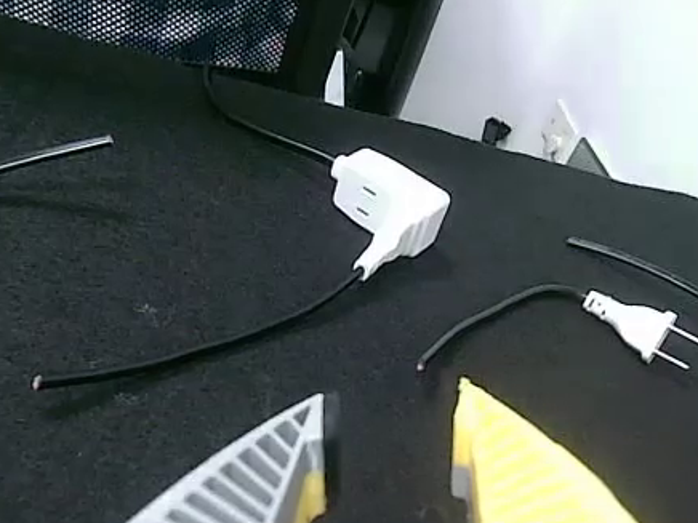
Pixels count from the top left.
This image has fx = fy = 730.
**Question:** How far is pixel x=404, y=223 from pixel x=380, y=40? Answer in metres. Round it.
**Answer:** approximately 1.36 m

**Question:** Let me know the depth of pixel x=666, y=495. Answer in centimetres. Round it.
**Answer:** approximately 25 cm

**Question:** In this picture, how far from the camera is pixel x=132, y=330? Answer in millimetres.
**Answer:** approximately 240 mm

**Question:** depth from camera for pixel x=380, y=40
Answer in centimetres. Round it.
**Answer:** approximately 158 cm

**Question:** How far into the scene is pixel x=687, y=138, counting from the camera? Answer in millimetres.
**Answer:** approximately 1144 mm

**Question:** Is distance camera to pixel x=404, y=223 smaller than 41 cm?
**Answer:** yes

